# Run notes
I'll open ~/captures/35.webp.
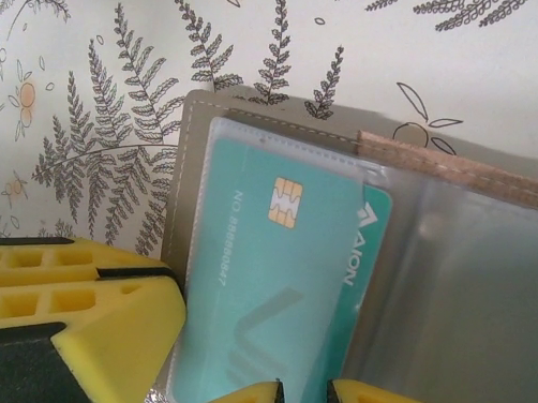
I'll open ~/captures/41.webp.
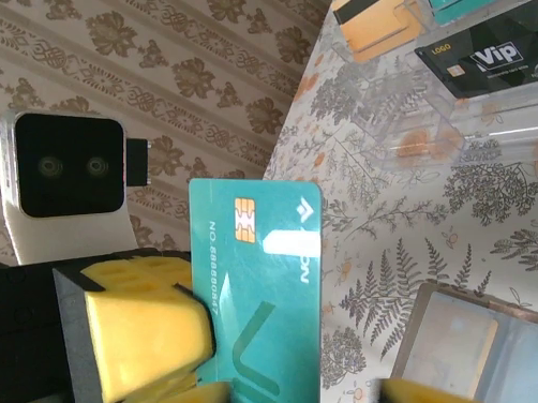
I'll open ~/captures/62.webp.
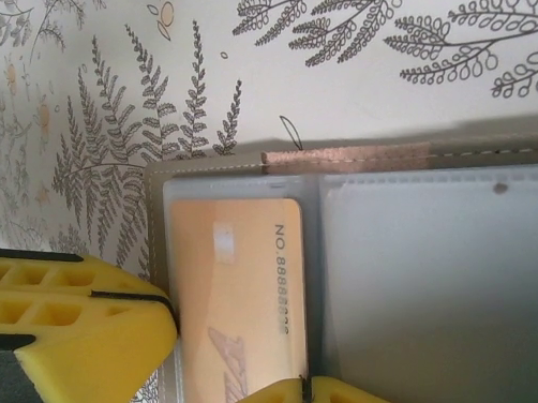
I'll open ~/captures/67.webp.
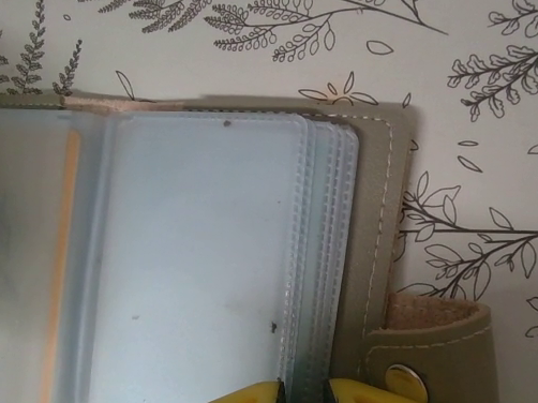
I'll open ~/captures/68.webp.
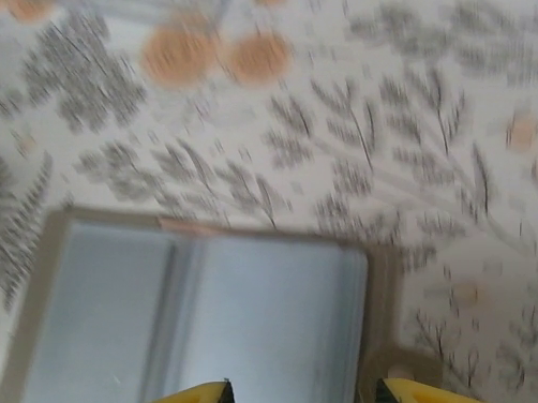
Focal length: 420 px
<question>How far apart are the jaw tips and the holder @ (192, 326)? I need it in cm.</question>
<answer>8.1</answer>
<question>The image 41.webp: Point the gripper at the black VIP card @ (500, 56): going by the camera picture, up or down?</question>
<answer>up</answer>
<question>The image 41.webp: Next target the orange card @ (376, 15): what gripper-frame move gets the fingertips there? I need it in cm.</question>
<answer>right 6.1; up 9.4; forward 30.6</answer>
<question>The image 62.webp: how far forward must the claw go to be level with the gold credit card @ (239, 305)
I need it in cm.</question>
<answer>2.4</answer>
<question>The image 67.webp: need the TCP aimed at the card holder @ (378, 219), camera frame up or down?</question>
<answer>up</answer>
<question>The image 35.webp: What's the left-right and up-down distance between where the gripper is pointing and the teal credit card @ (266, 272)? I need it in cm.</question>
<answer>left 1.0; up 1.9</answer>
